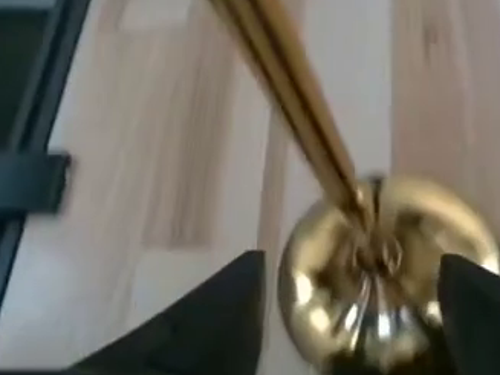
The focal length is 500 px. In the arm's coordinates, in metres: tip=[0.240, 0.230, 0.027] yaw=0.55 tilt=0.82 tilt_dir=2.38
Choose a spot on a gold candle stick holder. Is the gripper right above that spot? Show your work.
Gold candle stick holder: at (387, 282)
Spot straight below the gripper: (371, 291)
Offset right in the image ≈ 0.004 m
Offset up in the image ≈ 0.002 m
Image right, in the arm's axes = (cos(yaw), sin(yaw)) = (cos(0.55), sin(0.55)) = (0.853, 0.523)
Image up, in the arm's axes = (-sin(yaw), cos(yaw)) = (-0.523, 0.853)
Move = offset right × image right + offset up × image up = 0.004 × (0.853, 0.523) + 0.002 × (-0.523, 0.853) = (0.002, 0.004) m
New position = tip + move = (0.240, 0.230) + (0.002, 0.004) = (0.242, 0.234) m
Distance to move = √(0.002² + 0.004²) = 0.004 m
Lined up (within 0.02 m)? 0.004 < 0.02, so yes
